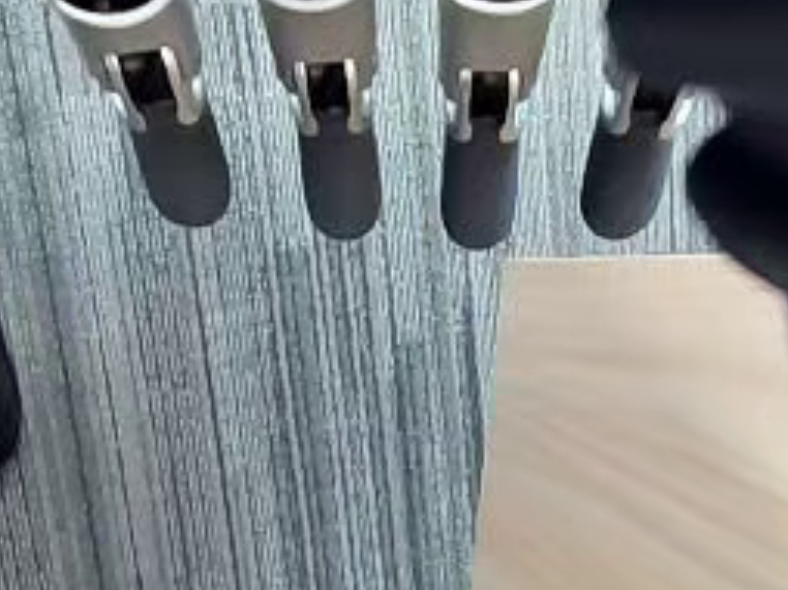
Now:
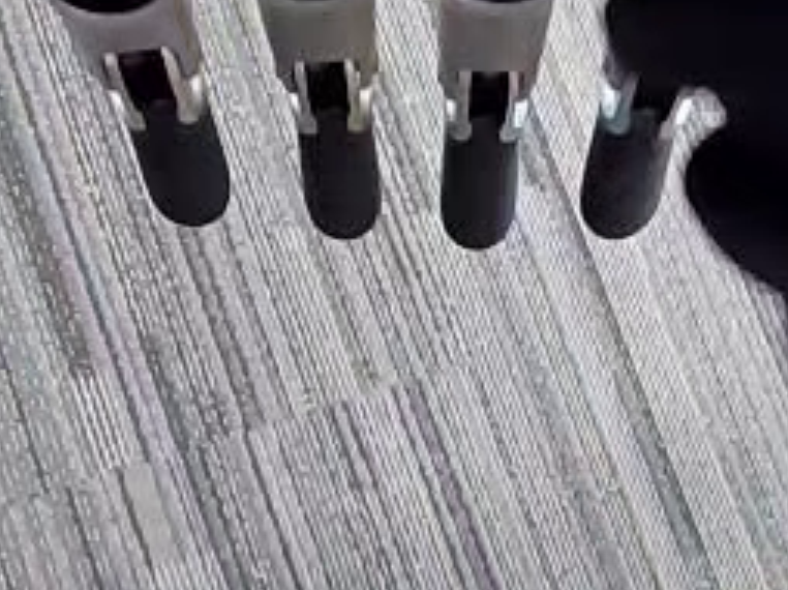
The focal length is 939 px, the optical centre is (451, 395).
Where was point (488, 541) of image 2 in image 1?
hidden
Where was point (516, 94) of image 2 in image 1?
on the gripper
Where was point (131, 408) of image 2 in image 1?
out of view
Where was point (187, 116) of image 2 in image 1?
on the gripper
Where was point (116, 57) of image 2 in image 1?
on the gripper
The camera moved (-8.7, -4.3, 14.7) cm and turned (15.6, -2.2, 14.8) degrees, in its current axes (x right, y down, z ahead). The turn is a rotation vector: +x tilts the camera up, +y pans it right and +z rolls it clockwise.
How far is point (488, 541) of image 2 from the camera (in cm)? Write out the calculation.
In image 1: hidden, so can't triangulate
Depth by eye ≈ 49.9 cm
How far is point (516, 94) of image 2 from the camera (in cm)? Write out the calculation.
In image 1: it moves with the camera, so can't triangulate
Depth by eye ≈ 15.6 cm
